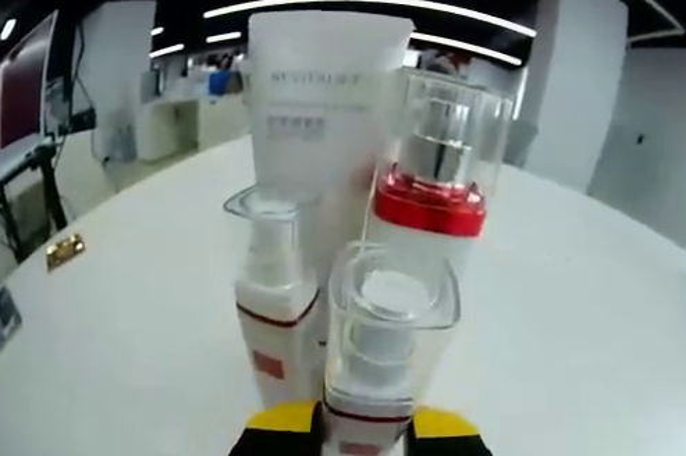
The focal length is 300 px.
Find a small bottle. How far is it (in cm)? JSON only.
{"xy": [277, 291], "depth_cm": 9.5}
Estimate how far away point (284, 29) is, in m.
0.073
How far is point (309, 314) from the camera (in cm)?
10.9
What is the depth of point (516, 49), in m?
3.206
